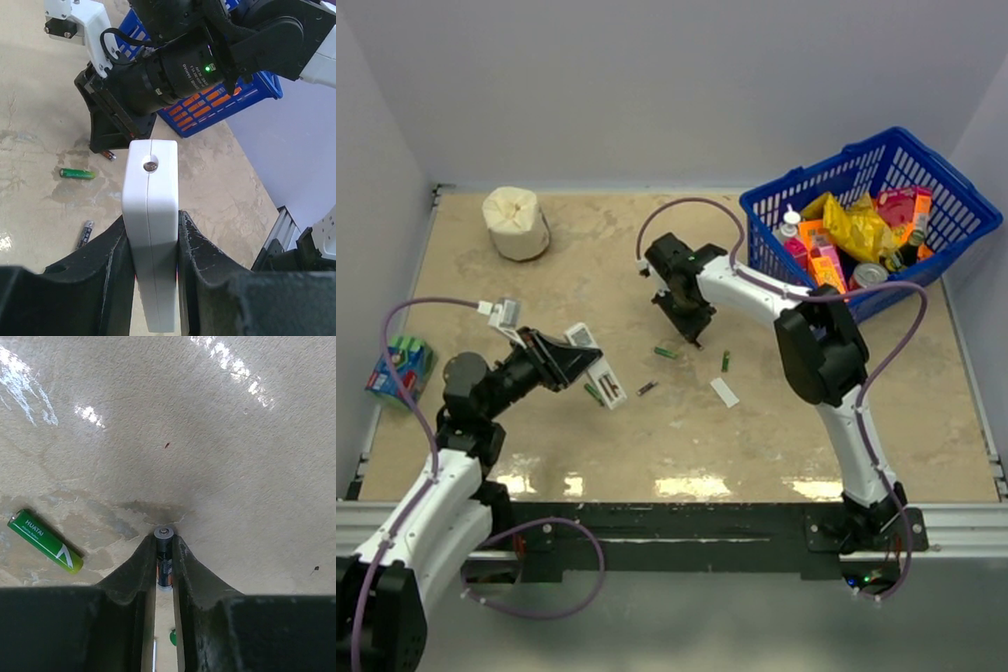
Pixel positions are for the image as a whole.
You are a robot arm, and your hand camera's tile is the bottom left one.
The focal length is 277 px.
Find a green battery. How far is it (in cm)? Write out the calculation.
Location: (45, 540)
Endpoints: (14, 515), (78, 569)
Apparent span = sqrt((78 - 14)^2 + (569 - 515)^2) = 84 px
Actual span ≈ 4.3 cm
Depth = focal length * actual span / apparent span = 277 * 4.3 / 84 = 14.2 cm
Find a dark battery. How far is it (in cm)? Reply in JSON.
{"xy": [163, 550], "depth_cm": 14.0}
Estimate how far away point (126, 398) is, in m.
0.107
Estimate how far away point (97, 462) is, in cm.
12.2
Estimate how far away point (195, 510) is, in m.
0.140
